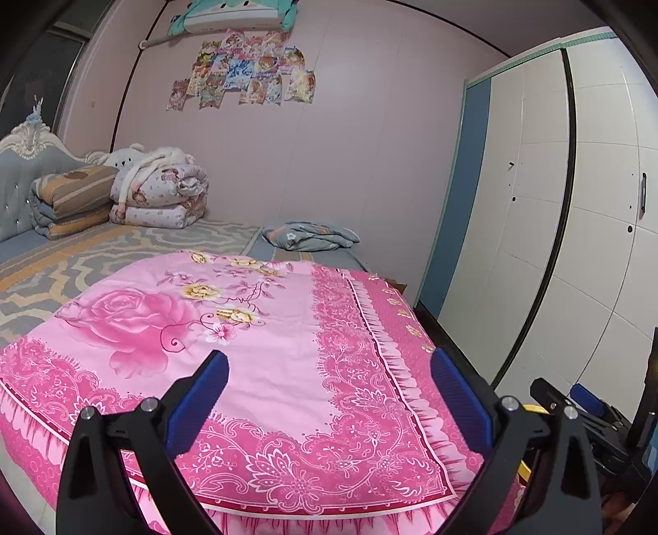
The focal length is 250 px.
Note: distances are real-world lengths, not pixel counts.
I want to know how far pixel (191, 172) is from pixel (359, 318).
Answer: Around 1418 millimetres.
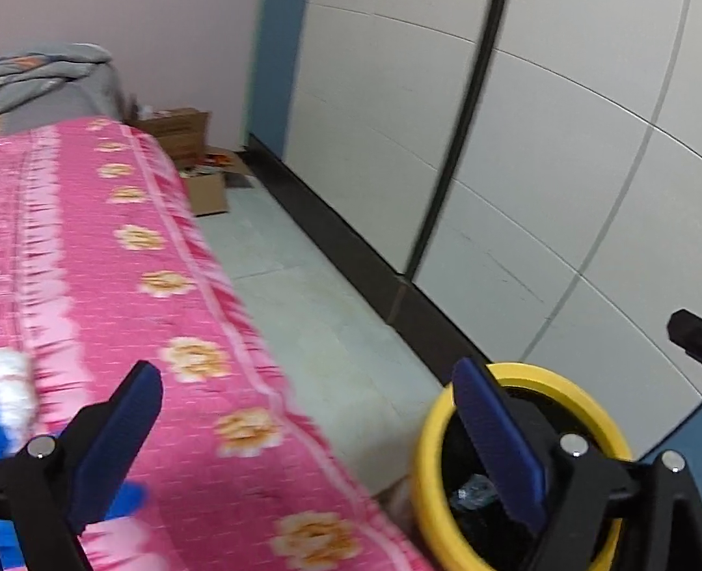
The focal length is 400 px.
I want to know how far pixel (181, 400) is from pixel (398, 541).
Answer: Around 186 millimetres.
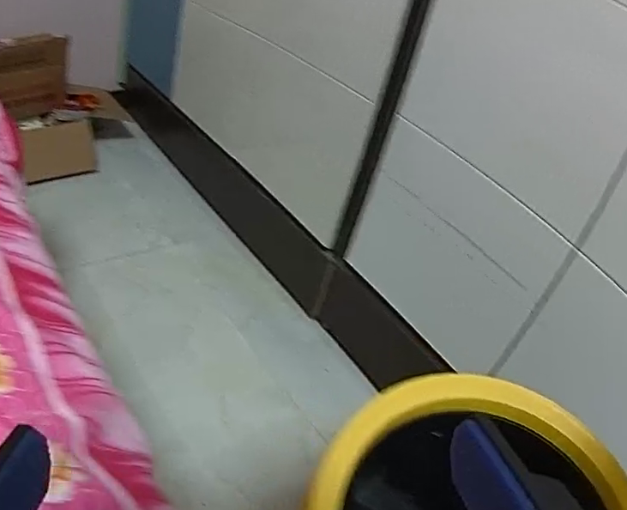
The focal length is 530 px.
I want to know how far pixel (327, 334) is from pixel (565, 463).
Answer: Around 805 millimetres.
